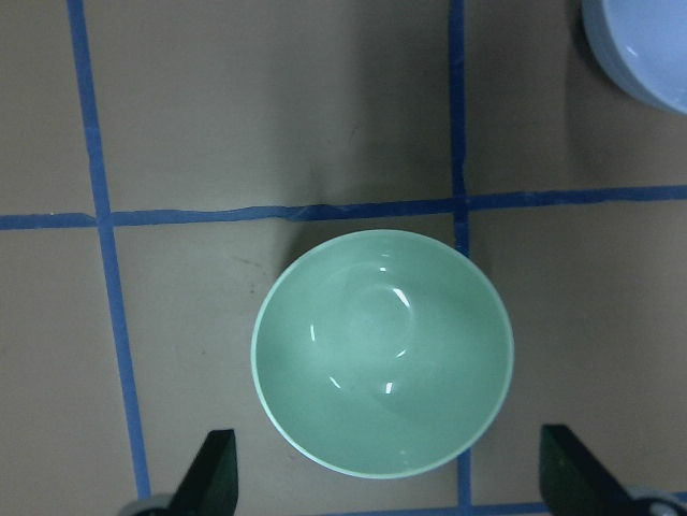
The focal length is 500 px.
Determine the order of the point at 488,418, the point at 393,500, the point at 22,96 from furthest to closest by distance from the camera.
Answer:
1. the point at 393,500
2. the point at 22,96
3. the point at 488,418

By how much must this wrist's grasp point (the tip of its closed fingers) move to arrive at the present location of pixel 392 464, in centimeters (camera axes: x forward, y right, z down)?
(14.3, 1.6, 6.7)

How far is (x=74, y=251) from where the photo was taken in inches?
13.29

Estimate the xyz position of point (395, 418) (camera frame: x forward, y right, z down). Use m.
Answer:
(0.329, 0.032, 0.105)

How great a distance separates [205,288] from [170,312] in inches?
1.20

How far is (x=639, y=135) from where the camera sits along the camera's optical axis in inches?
13.01

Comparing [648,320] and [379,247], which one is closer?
[379,247]

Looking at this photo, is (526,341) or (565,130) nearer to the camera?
(565,130)

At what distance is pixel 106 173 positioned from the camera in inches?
12.94

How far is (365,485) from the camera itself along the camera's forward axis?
0.378 meters

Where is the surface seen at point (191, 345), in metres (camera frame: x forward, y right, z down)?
(0.353, -0.110, 0.061)

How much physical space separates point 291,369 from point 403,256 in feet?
0.331

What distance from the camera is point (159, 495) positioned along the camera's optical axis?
14.69 inches

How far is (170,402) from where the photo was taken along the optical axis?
1.182 feet

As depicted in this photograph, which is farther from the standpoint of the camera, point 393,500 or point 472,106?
point 393,500

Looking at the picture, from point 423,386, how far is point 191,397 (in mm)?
166

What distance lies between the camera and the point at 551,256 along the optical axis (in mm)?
346

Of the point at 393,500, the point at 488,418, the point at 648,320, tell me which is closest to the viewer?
the point at 488,418

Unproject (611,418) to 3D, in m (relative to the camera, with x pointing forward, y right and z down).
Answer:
(0.370, 0.197, 0.118)

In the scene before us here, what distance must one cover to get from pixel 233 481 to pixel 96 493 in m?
0.300

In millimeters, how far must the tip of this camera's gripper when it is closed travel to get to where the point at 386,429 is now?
172

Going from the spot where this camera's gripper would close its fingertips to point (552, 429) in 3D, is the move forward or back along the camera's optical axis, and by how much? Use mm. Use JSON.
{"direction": "back", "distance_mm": 21}

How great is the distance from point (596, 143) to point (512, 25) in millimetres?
95

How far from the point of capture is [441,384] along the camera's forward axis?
0.330 m

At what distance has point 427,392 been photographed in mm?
332

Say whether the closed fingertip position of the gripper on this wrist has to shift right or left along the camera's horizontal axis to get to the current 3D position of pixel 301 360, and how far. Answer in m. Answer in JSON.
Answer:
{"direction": "left", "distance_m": 0.042}

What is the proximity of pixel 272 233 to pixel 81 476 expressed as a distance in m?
0.234
